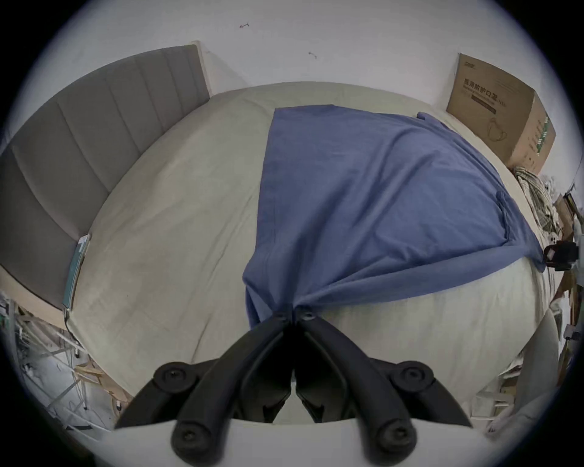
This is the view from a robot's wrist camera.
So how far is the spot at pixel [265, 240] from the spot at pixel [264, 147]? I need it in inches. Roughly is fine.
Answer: ~7 inches
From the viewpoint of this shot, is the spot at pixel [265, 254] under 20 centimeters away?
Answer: Yes
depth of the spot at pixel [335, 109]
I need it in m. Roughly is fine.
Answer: ~0.36 meters
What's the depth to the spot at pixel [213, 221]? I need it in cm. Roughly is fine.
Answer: ~19 centimeters
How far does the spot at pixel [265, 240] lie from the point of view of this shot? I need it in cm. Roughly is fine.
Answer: ~17 centimeters
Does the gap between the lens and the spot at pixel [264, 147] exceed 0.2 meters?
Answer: Yes
